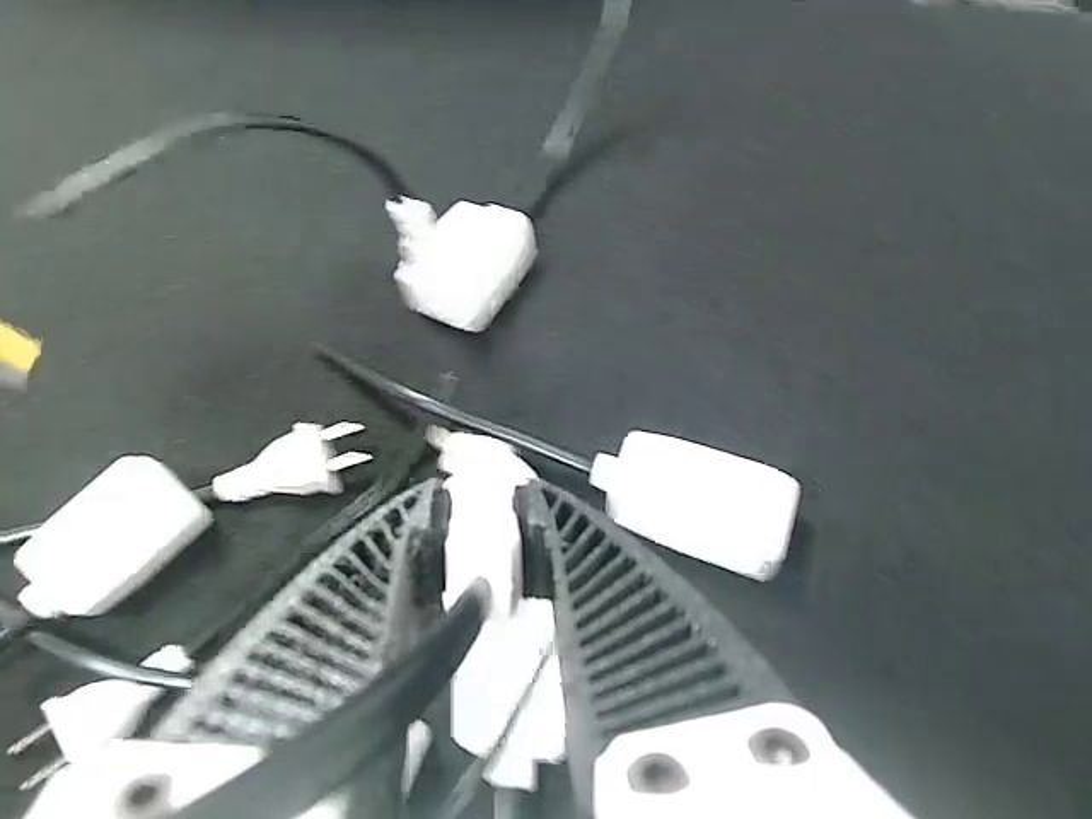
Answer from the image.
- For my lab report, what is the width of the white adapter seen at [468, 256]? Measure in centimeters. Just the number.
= 4.9
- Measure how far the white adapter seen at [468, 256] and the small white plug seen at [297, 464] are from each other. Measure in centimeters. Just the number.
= 9.8
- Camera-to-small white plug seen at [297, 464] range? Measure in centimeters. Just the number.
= 26.6
